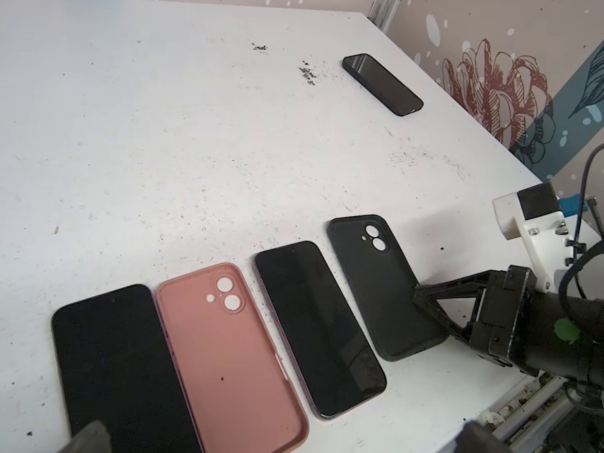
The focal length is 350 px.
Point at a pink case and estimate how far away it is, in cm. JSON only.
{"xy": [249, 416], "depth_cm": 25.5}
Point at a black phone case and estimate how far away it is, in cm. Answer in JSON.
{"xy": [404, 332], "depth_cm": 33.1}
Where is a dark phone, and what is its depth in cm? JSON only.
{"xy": [122, 386], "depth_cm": 24.2}
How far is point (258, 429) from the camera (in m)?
0.25
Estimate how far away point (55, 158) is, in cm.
34.8
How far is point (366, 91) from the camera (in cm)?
59.2
